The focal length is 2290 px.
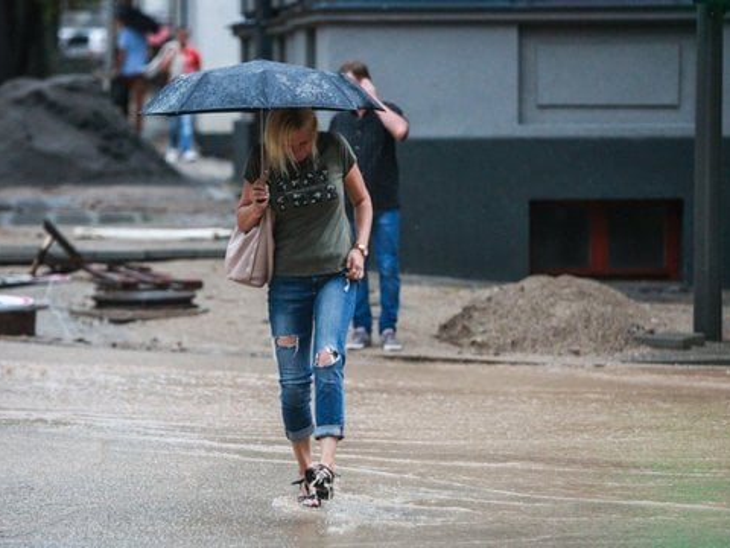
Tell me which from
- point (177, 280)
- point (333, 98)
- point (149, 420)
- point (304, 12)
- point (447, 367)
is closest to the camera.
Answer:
point (333, 98)

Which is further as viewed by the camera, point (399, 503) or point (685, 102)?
point (685, 102)

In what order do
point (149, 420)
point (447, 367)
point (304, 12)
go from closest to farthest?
1. point (149, 420)
2. point (447, 367)
3. point (304, 12)

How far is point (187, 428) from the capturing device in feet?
36.0

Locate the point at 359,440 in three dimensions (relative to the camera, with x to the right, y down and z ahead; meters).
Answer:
(-0.02, 0.78, 10.65)

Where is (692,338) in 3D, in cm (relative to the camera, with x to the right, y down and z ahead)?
(210, 41, 1470)

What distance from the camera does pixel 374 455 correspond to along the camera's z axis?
10.2 metres

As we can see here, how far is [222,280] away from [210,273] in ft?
1.80

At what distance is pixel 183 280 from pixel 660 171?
14.8ft

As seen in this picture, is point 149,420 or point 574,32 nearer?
point 149,420

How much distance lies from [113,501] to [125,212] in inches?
644

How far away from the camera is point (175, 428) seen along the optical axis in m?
11.0

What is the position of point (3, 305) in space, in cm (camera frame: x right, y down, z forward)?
(-241, 21, 1522)

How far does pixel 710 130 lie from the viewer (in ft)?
49.0

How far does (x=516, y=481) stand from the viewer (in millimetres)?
9477

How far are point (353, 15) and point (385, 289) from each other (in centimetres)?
503

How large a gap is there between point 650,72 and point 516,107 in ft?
3.86

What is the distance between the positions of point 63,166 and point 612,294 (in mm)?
15392

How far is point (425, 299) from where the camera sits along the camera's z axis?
17.6 meters

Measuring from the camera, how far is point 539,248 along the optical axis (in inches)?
775

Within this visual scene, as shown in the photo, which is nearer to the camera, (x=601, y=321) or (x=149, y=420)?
(x=149, y=420)

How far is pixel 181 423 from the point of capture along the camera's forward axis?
11.1 meters

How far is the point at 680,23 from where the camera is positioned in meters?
19.3
